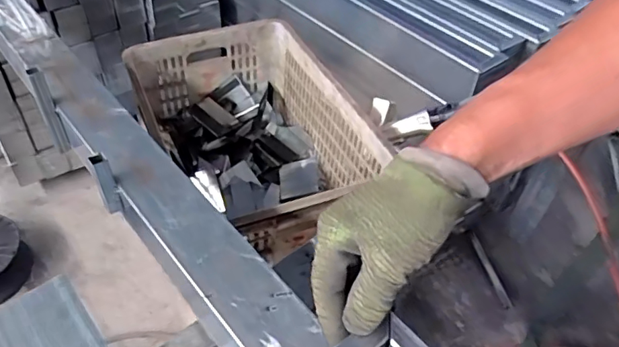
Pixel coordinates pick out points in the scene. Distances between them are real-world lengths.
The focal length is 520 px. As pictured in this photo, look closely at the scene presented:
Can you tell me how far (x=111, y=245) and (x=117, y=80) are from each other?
1.578 ft

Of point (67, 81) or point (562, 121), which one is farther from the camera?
point (67, 81)

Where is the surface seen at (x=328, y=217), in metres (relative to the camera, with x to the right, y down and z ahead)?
(0.013, 0.033, 0.384)

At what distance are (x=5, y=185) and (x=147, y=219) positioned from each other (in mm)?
1205

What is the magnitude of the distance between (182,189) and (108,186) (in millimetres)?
91

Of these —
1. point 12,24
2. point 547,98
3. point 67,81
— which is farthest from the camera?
point 12,24

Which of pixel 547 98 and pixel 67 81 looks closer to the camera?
pixel 547 98

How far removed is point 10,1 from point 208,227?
2.226 ft

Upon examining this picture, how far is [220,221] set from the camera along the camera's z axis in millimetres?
584

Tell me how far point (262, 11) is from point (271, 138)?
66.3 cm

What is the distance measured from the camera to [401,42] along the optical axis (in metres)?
1.63

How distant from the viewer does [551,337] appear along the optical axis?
1339 millimetres

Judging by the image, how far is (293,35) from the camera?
3.498 feet

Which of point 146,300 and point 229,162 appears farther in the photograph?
point 146,300

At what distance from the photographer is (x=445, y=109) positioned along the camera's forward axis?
93.7cm

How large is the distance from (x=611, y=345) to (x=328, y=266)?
4.028 feet

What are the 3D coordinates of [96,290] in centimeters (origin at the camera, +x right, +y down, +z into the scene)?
(-56.6, 31.0, 130.8)

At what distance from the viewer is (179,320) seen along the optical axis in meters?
1.29

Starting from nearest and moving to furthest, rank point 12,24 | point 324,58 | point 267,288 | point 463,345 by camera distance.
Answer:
point 267,288 < point 12,24 < point 463,345 < point 324,58

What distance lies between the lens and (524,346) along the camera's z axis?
131.2cm

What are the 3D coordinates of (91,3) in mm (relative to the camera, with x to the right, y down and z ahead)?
(-565, -439, 1324)

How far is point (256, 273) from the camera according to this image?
0.53 meters

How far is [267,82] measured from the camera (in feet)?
4.01
